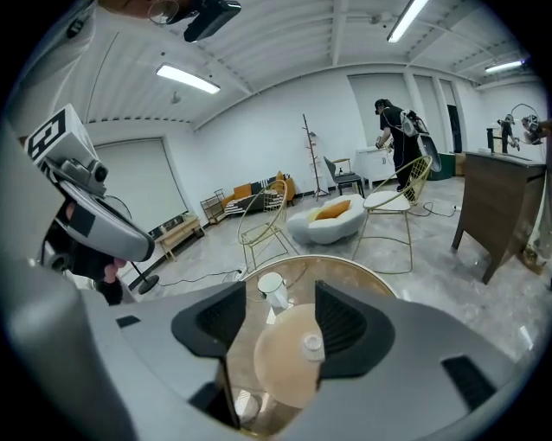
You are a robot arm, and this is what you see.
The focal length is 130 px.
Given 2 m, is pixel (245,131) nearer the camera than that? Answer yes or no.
No.
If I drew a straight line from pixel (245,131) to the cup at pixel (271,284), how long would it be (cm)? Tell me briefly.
From pixel (245,131) to the cup at pixel (271,284) it is 344.7 cm.
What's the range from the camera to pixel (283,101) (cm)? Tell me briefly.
The distance between the lens and pixel (283,101) is 230.3 cm.
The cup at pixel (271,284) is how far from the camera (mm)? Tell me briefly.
Looking through the camera, the cup at pixel (271,284) is about 349 mm away.
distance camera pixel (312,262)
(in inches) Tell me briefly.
The camera is separated from pixel (312,262) by 20.7 in.
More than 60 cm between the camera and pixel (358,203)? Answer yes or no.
Yes.
